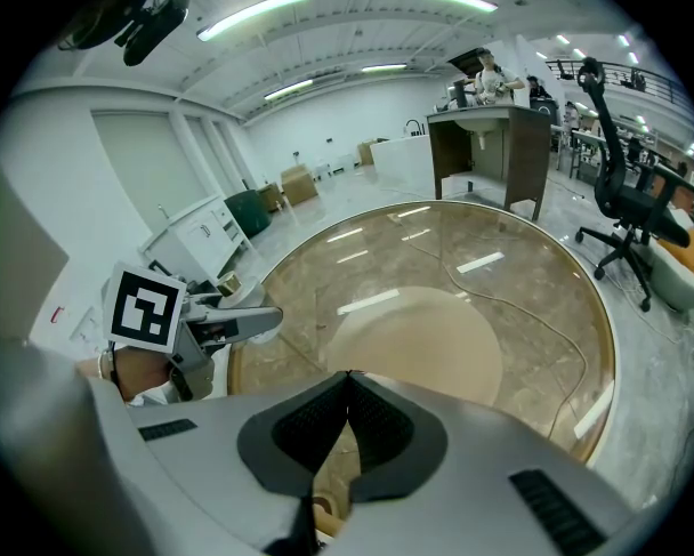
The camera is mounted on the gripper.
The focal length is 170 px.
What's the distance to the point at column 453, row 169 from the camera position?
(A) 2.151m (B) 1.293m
B
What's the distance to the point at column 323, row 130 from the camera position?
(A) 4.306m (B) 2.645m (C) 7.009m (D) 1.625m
A
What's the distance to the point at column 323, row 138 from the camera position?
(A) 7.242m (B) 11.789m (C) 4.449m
C
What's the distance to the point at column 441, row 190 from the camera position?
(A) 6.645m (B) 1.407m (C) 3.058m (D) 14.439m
B
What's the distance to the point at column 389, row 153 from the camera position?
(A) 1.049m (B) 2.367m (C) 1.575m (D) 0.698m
B
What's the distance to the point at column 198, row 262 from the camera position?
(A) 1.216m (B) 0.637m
A
